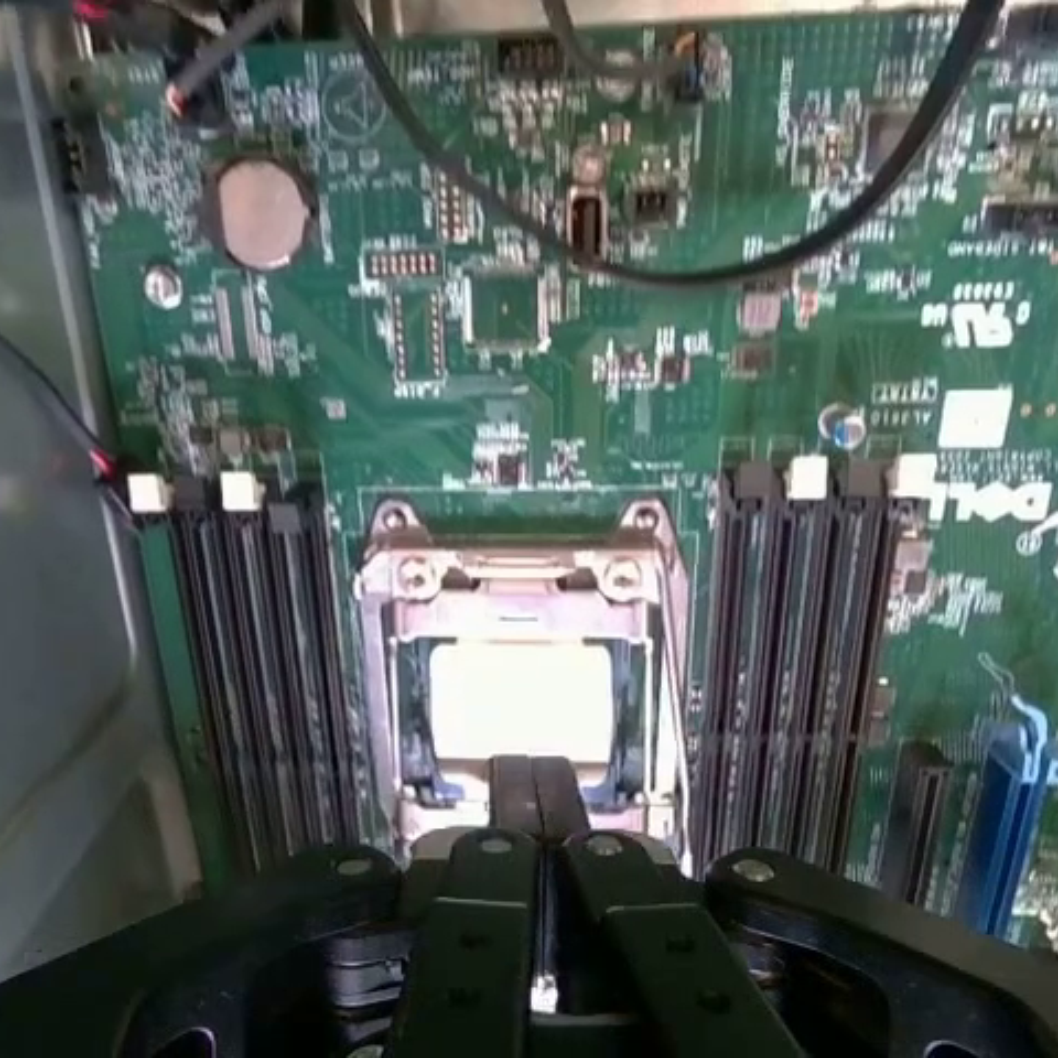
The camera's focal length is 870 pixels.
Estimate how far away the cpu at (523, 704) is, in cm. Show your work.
Physical span ≈ 4.3 cm
Edges: (430, 704), (613, 704)
Apparent span = 613 - 430 = 183 px
Distance = focal length * physical span / apparent span = 870 * 4.3 / 183 = 20.4 cm
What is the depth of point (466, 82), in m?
0.166
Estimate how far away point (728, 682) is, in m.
0.204
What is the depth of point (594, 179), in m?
0.159
